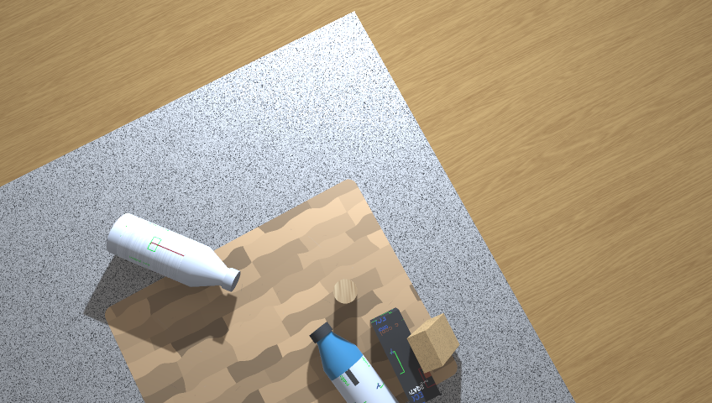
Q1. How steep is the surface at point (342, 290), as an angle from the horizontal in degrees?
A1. 0°

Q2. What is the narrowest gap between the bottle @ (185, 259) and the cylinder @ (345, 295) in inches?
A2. 5.1 in

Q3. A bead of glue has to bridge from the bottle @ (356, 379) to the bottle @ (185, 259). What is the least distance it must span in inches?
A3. 4.7 in

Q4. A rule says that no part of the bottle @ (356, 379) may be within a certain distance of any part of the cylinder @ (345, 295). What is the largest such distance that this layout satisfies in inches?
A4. 1.3 in

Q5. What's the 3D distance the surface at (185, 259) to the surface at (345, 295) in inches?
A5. 8.4 in

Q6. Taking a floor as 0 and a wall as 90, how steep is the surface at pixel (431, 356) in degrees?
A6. 28°

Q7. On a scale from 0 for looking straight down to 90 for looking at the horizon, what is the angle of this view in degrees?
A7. 9°

